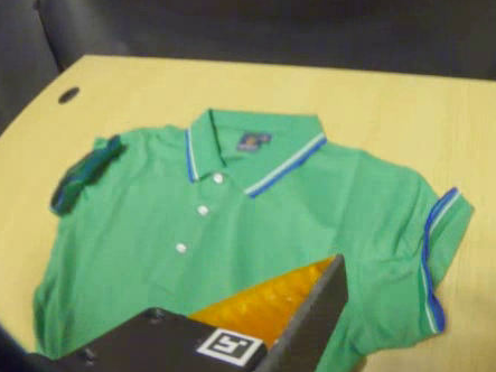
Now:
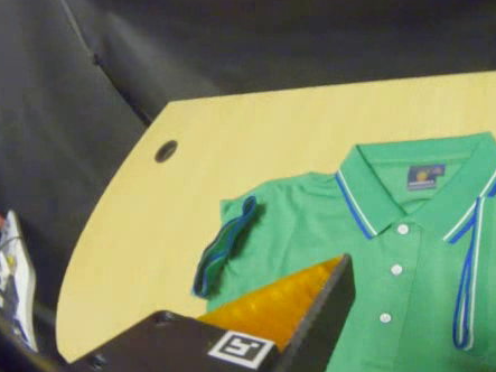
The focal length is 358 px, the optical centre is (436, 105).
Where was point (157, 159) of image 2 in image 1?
[60, 101]
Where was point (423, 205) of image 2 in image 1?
[241, 163]
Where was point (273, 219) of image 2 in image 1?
[129, 157]
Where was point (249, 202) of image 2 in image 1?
[114, 140]
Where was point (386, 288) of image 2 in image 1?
[189, 224]
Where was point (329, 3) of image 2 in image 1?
out of view
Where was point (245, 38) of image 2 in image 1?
[158, 10]
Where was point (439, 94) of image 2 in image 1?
[291, 81]
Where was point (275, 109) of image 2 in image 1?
[163, 75]
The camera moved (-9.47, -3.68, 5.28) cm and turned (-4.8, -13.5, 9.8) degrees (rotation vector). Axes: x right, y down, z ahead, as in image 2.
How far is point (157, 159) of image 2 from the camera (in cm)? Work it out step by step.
Match in image 1: (60, 101)
Lens distortion: too large to triangulate
Estimated depth ≈ 45.1 cm
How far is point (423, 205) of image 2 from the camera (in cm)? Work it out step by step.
Match in image 1: (241, 163)
Lens distortion: too large to triangulate
Estimated depth ≈ 30.7 cm
